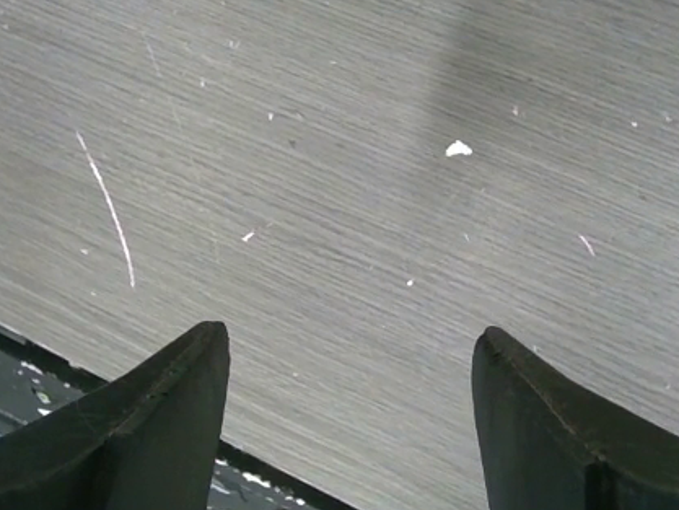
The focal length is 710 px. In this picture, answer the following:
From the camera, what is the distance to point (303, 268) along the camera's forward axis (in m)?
0.328

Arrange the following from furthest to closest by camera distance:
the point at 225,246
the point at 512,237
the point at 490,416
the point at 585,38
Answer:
the point at 225,246, the point at 512,237, the point at 585,38, the point at 490,416

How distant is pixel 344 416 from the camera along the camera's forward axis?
1.136 ft

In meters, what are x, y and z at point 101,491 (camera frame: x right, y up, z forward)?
(-0.026, -0.026, 0.078)

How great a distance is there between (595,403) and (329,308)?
0.235m

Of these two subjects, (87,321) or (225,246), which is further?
(87,321)

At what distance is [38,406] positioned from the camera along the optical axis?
1.344 feet

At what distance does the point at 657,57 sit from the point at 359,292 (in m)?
0.156

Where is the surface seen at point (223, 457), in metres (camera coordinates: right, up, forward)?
(-0.062, -0.109, 0.383)

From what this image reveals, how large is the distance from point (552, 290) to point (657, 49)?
0.336 feet

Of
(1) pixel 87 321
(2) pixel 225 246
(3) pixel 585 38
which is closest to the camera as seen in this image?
(3) pixel 585 38

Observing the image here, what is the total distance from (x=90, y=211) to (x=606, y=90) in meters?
0.247

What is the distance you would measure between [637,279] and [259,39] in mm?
186

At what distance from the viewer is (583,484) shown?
7.5 centimetres

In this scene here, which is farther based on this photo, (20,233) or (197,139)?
(20,233)

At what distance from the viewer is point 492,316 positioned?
30.6cm

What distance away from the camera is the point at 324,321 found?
13.10 inches

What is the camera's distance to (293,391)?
35.1cm

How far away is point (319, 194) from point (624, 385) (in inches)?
6.11

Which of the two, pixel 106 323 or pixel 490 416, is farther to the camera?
pixel 106 323

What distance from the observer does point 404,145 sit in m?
0.295

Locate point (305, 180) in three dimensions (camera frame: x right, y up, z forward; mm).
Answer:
(-15, 33, 313)

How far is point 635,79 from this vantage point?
0.259 m
